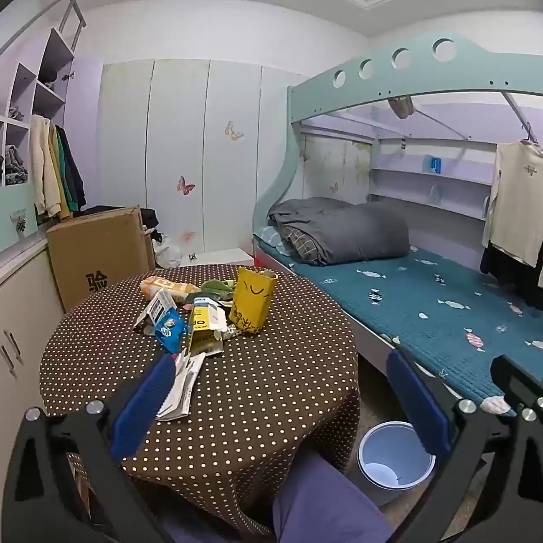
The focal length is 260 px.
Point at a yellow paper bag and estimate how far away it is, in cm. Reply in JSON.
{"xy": [253, 301], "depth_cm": 37.4}
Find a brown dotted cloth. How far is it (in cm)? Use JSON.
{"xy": [261, 401], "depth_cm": 26.8}
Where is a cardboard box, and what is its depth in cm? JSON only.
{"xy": [102, 255], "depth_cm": 88.9}
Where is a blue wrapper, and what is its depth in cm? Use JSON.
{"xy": [169, 328], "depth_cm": 36.0}
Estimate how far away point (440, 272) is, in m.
1.402
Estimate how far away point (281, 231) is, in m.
1.686
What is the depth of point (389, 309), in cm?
100.7
